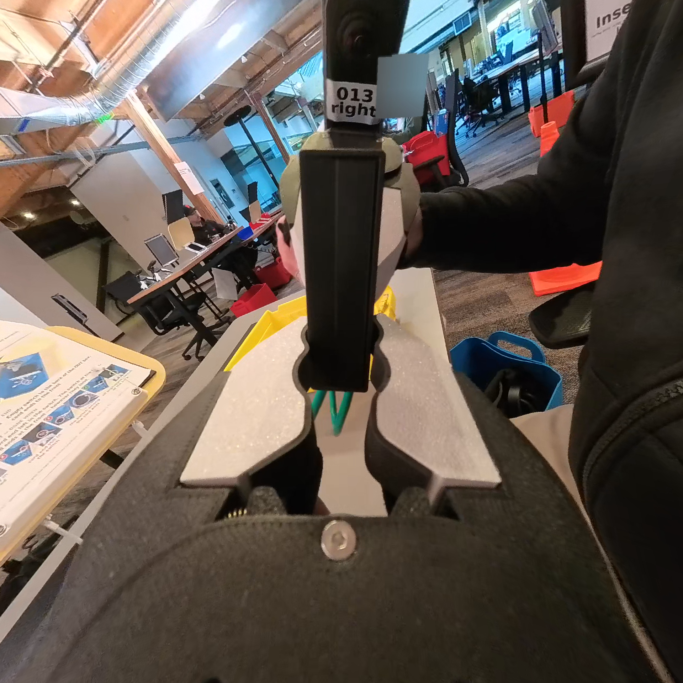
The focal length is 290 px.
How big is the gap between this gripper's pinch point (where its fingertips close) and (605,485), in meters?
0.178

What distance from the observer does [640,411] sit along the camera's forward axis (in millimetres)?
151

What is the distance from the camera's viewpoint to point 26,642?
0.399 metres

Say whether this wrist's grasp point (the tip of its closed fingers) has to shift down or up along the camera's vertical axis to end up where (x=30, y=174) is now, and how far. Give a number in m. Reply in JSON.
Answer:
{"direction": "up", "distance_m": 2.607}

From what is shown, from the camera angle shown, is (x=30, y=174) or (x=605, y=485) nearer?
(x=605, y=485)

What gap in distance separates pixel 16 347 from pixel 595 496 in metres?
0.716

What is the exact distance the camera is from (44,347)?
18.01 inches

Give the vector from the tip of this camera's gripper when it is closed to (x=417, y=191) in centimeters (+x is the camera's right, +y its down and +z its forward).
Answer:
(5.0, -9.0, 4.9)

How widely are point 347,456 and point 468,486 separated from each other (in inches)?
13.53

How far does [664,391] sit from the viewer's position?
144 millimetres

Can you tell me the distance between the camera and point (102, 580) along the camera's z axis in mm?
48

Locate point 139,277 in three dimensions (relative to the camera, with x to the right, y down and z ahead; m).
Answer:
(-1.841, -0.586, 2.617)

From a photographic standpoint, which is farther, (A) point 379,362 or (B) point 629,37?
(B) point 629,37

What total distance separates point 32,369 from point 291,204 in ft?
1.689

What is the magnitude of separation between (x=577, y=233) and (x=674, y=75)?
6.49 inches

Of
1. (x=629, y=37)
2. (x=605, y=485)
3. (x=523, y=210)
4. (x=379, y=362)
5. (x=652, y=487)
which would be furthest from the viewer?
(x=523, y=210)

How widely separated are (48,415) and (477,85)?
6.450 metres

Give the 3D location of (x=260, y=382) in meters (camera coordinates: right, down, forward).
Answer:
(-0.025, 0.012, 0.088)

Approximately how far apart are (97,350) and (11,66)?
5102mm

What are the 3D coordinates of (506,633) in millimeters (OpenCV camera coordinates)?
(23, 40, 40)

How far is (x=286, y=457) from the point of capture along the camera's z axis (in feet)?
0.222

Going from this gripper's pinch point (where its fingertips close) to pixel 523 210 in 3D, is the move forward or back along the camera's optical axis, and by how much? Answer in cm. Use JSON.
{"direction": "forward", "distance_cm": 15.2}

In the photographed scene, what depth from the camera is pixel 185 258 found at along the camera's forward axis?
3000 mm

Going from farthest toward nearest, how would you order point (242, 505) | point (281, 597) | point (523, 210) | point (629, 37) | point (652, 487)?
1. point (523, 210)
2. point (629, 37)
3. point (652, 487)
4. point (242, 505)
5. point (281, 597)

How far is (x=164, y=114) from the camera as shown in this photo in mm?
4021

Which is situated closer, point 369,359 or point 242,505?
point 242,505

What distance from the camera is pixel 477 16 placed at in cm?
492.7
